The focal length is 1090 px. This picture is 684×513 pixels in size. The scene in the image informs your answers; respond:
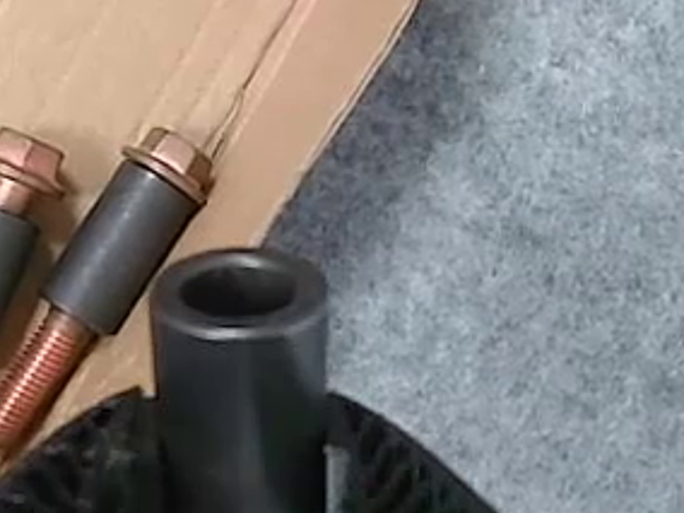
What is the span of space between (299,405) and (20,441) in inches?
4.74

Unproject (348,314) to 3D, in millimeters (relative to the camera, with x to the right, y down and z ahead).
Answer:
(1, 13, 253)

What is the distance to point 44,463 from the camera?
117 millimetres

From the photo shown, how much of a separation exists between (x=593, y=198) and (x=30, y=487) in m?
0.19

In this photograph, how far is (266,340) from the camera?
116mm

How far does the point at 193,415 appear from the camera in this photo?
0.12 meters

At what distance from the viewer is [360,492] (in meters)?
0.12

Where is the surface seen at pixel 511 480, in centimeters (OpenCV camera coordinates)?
(4.1, 5.4, 26.4)

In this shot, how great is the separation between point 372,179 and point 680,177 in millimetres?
81

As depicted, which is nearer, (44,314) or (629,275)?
(44,314)

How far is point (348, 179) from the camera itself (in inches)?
9.98

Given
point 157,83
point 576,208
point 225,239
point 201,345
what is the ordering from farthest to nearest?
1. point 576,208
2. point 157,83
3. point 225,239
4. point 201,345

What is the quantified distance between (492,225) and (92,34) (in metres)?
0.10

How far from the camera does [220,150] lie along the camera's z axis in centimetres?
23.4

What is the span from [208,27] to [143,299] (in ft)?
0.20

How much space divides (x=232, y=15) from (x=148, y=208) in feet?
0.16

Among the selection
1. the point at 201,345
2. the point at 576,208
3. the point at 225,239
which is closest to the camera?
the point at 201,345

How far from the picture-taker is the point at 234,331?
115 millimetres

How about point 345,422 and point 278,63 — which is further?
point 278,63

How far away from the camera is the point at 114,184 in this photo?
0.22 metres

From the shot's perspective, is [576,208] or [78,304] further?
[576,208]

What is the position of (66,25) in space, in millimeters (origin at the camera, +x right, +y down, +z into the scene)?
(-58, -48, 229)

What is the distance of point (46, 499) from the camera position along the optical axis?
0.365 ft
